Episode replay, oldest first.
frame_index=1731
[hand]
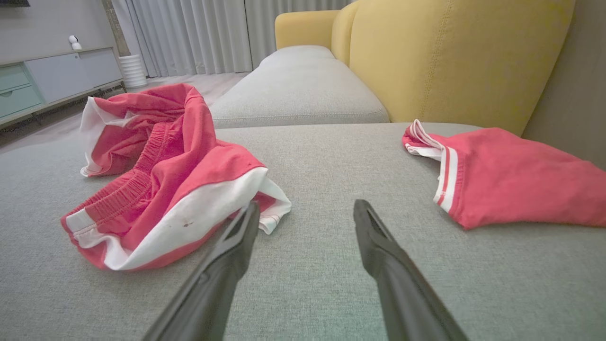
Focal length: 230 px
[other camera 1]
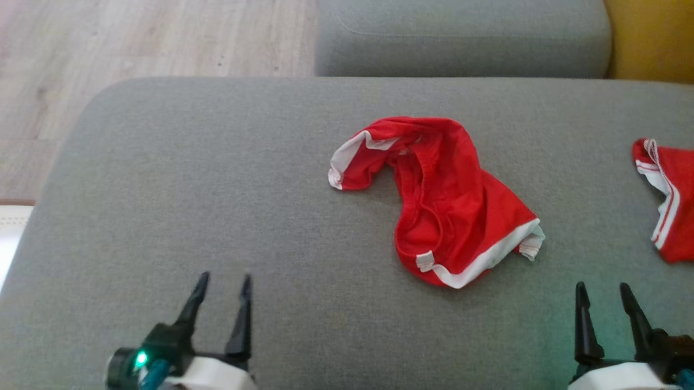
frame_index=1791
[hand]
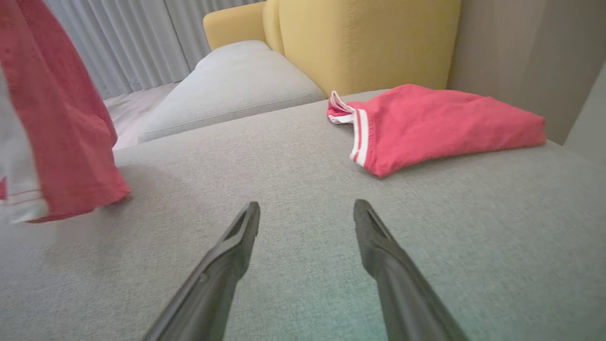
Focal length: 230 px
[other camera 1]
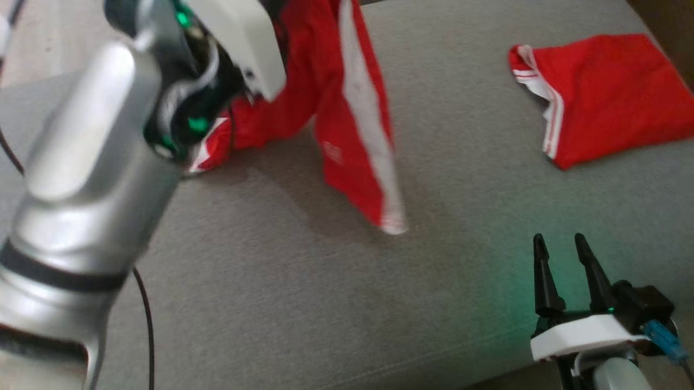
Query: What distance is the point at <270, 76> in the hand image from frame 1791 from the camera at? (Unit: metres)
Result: 0.777 m
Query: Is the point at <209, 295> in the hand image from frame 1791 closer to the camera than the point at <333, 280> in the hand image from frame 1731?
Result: Yes
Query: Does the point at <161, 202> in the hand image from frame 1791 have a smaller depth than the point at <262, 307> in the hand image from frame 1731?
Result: No
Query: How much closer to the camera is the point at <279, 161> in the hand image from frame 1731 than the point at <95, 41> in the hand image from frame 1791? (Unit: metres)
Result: 2.559 m
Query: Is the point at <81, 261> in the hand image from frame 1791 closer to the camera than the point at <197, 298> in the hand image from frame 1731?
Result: No
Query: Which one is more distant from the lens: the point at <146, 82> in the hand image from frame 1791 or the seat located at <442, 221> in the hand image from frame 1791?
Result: The point at <146, 82> in the hand image from frame 1791
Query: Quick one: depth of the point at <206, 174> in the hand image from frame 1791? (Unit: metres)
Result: 0.276 m
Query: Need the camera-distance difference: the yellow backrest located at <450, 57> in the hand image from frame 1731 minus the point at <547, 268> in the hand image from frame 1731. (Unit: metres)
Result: 0.316 m
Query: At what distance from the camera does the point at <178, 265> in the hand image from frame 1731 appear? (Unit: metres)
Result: 0.190 m
